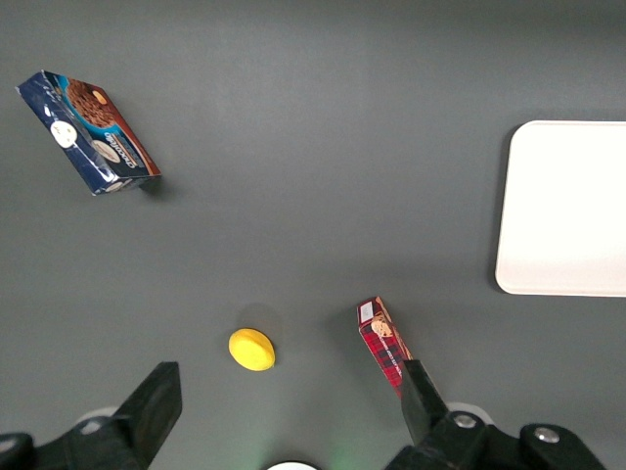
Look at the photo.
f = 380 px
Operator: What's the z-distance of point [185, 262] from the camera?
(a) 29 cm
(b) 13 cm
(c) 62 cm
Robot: c
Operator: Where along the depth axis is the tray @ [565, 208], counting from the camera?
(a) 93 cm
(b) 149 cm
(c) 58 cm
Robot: c
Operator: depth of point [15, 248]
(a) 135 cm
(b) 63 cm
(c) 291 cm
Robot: b
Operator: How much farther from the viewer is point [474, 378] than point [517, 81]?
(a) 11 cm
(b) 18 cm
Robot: a
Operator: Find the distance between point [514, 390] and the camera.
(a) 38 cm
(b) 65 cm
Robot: b
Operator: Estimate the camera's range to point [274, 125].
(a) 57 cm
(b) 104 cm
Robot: a
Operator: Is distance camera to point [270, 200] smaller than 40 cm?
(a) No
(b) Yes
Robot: a
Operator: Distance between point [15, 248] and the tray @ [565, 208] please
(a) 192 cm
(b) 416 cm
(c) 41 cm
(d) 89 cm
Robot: d
